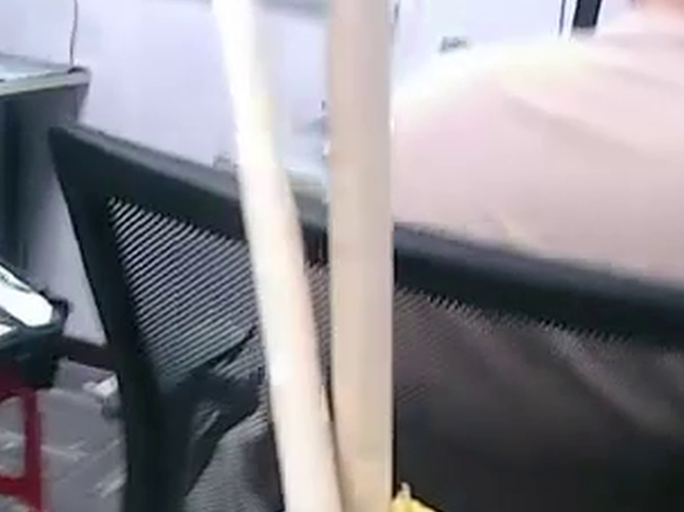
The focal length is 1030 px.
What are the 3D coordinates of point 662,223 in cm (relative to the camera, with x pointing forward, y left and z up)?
(58.2, -18.3, 1.9)

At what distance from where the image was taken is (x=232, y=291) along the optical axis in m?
0.64

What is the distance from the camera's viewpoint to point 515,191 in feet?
1.99

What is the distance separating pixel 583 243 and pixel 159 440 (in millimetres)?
321

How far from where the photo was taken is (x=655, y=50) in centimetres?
63.3

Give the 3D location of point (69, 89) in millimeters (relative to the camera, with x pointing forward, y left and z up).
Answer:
(2114, 537, 326)

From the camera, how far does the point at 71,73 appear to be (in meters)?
2.05

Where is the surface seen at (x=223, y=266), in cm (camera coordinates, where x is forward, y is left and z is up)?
(63.6, 7.2, -0.7)

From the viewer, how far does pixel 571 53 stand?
25.22 inches

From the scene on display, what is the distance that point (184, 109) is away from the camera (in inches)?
79.60

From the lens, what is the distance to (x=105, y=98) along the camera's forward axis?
2.10 m

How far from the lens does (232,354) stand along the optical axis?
66.9cm

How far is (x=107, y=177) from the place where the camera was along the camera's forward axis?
616mm

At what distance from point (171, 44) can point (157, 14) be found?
0.196 ft
